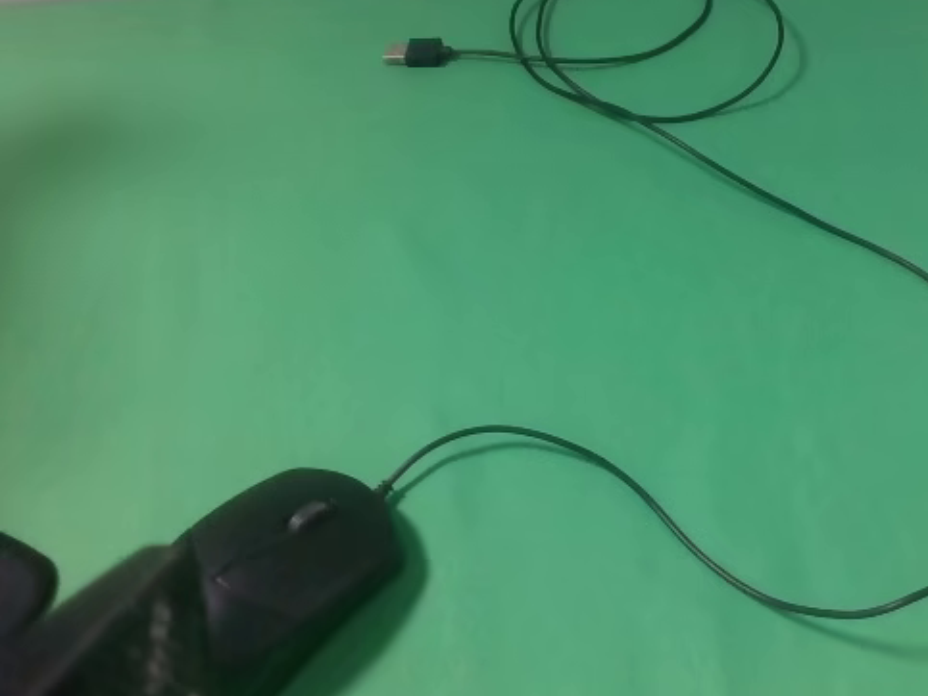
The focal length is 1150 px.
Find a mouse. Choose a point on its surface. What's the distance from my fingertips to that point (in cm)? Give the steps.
Where the fingertips would meet: at (655, 588), depth ≈ 12.0 cm
Mouse: at (296, 550), depth ≈ 38.5 cm
Forward = object depth − fingertip depth = 38.5 − 12.0 = 26.5 cm
Right of the fingertips ≈ -10.8 cm
Down from the fingertips ≈ 5.5 cm
Distance = √(forward² + right² + down²) = √(26.5² + (-10.8)² + 5.5²) = 29.1 cm
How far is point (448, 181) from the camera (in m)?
0.55
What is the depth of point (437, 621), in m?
0.39
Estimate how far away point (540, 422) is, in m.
0.45
